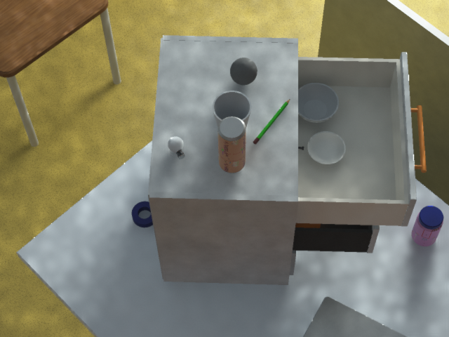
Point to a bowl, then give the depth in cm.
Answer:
[326,147], 211.2 cm

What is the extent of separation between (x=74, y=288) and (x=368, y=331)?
2.254 feet

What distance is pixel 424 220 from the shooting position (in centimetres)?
223.6

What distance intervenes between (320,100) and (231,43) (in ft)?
0.807

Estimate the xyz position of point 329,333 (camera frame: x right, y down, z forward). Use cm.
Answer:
(23.8, 37.4, 220.8)

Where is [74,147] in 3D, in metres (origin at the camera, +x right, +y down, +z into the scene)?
(-0.526, -0.075, 3.420)

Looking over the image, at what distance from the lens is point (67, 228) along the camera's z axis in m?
2.356

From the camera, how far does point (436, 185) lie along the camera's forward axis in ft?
9.618

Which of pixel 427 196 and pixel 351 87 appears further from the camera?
pixel 427 196

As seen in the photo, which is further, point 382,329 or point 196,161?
point 382,329

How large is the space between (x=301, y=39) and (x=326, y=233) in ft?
5.509

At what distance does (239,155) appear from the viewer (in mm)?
1876

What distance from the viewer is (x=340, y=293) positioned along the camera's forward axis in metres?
2.267

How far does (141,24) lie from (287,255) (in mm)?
1768

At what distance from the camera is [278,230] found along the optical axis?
79.53 inches

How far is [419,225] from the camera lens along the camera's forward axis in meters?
2.250

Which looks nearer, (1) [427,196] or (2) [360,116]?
(2) [360,116]

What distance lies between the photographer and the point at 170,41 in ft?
6.858

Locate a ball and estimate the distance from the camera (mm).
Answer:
[243,71], 1988 mm
